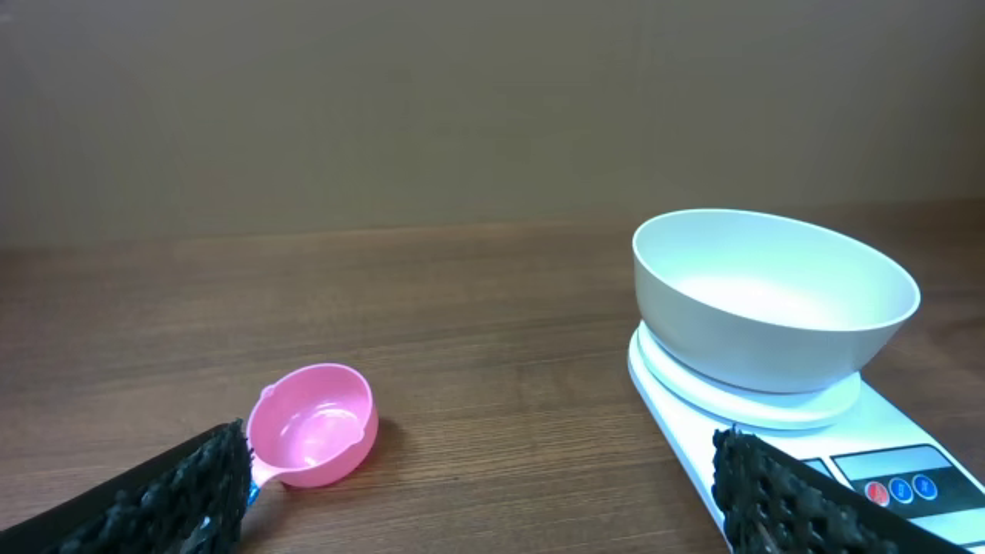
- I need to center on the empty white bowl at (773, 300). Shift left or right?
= right
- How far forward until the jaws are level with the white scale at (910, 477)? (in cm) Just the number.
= 12.7
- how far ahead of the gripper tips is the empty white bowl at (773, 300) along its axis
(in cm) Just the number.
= 26.7
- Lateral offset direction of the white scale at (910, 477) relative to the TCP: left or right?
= right
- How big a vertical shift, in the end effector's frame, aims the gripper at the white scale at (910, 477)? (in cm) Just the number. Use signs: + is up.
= -14.8
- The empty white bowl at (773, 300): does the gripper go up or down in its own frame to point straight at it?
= down
